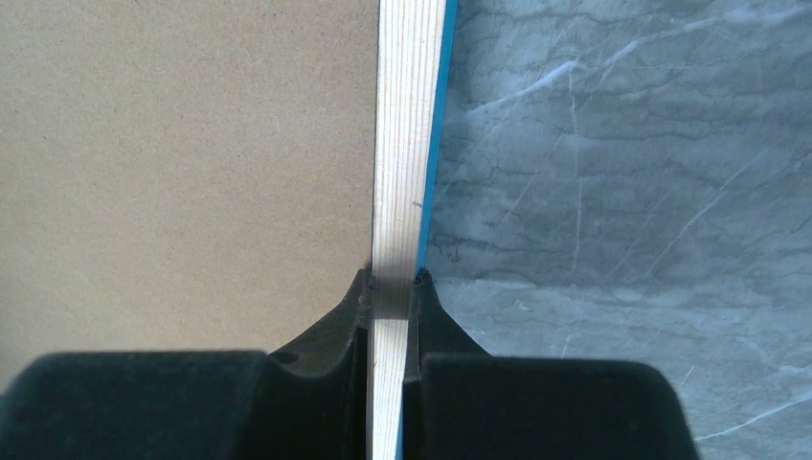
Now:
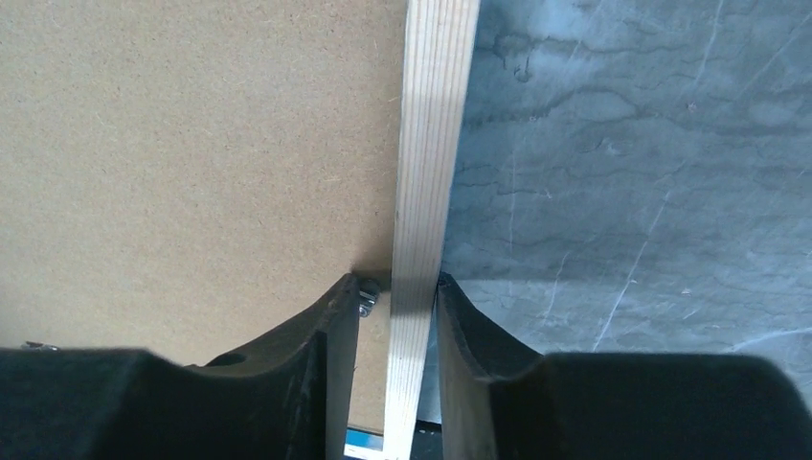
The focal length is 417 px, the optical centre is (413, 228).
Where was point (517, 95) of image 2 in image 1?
[451, 269]
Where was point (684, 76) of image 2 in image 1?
[563, 267]
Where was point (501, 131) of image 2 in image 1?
[443, 289]
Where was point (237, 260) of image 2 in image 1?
hidden
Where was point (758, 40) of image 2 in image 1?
[607, 252]
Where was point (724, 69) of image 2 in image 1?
[589, 266]
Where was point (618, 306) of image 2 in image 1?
hidden
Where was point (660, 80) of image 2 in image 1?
[548, 269]
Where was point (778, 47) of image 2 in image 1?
[621, 257]
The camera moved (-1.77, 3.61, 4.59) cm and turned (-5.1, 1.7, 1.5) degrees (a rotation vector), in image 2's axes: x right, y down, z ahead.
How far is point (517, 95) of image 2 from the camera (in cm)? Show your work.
In image 1: (451, 269)
Lens distortion: small
With the camera's turn undone = (451, 269) rotated by (5.1, -1.7, -1.5) degrees = (439, 231)
Shift in y = 231 - 95 = 136 px
Pixels from centre = 231 - 228 = 3 px
Depth = (focal length * move down - pixels from centre * move ahead) / shift = (417 * 3.61 - 3 * 4.59) / 136 = (1505.37 - 13.77) / 136 = 1491.6 / 136 = 11.0 cm
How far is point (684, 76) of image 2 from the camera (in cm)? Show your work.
In image 1: (563, 267)
Lens distortion: small
With the camera's turn undone = (563, 267) rotated by (5.1, -1.7, -1.5) degrees = (549, 226)
Shift in y = 226 - 76 = 150 px
Pixels from centre = 226 - 228 = -2 px
Depth = (focal length * move down - pixels from centre * move ahead) / shift = (417 * 3.61 - (-2) * 4.59) / 150 = (1505.37 - (-9.18)) / 150 = 1514.55 / 150 = 10.1 cm
